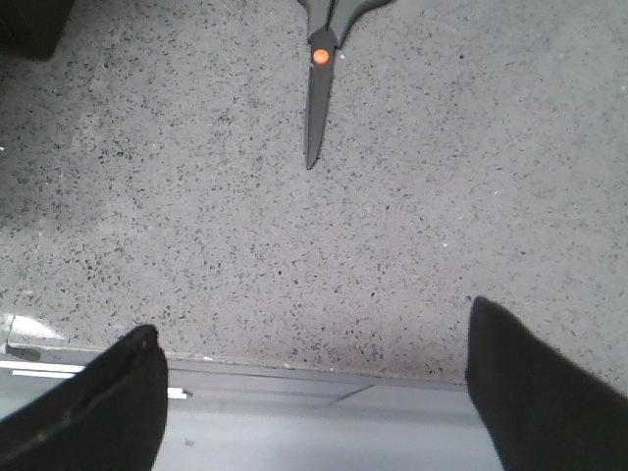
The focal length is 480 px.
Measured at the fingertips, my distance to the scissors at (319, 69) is 23.9 centimetres.
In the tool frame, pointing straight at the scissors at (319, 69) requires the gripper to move up.
